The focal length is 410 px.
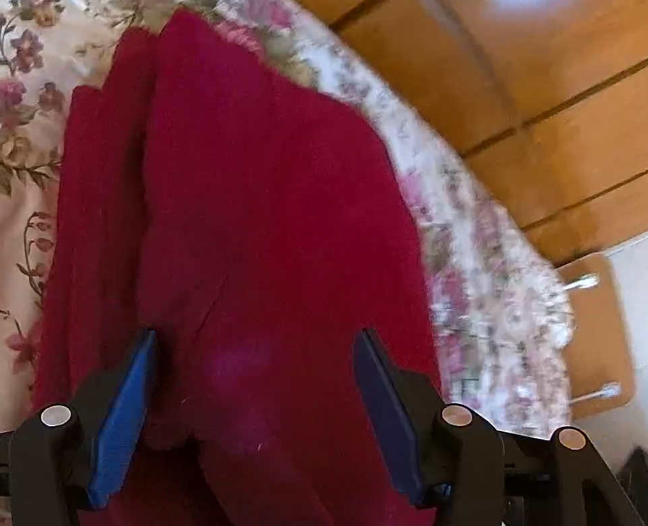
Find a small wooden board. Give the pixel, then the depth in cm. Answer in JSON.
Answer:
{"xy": [602, 336], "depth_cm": 105.4}

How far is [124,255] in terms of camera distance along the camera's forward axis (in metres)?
0.14

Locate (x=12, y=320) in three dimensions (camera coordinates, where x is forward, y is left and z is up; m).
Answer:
(0.126, 0.119, -0.025)

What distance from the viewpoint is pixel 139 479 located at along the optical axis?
11.9 cm

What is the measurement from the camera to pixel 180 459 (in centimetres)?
12.8

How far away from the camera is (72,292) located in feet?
0.44

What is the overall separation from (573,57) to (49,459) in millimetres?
800

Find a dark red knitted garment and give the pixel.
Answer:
[246, 216]

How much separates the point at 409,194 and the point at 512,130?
42.4cm

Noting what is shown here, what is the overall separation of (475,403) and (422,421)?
16.39 inches

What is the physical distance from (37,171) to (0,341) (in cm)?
8.1

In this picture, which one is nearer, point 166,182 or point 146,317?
point 146,317

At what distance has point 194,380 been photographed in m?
0.12

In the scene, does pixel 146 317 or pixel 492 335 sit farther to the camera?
pixel 492 335

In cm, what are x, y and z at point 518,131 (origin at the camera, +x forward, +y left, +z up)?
(73.3, -39.7, 25.0)

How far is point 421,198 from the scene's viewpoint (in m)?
0.49

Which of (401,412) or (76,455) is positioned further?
(401,412)

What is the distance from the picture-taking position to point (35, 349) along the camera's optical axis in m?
0.13

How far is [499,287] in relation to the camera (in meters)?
0.68
